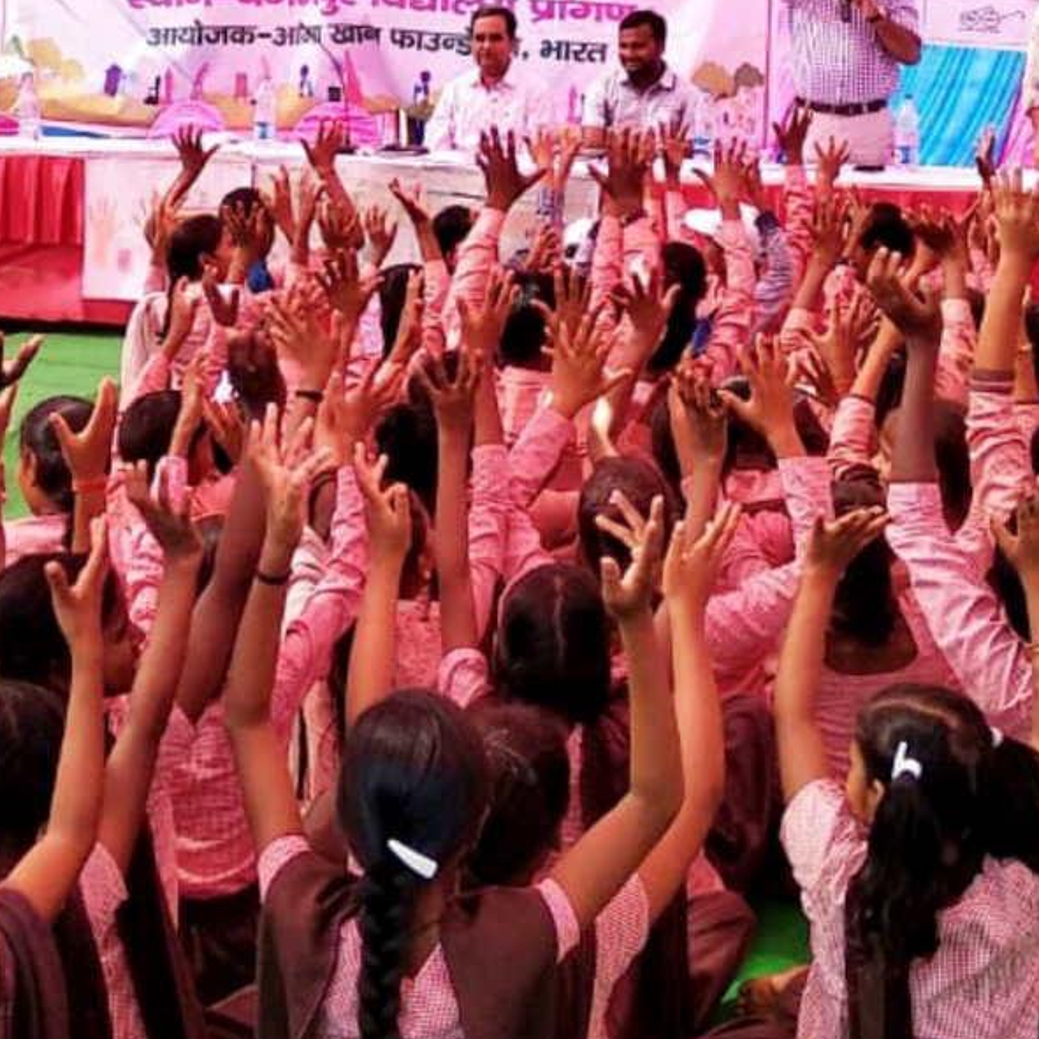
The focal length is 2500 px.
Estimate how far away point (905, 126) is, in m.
8.375
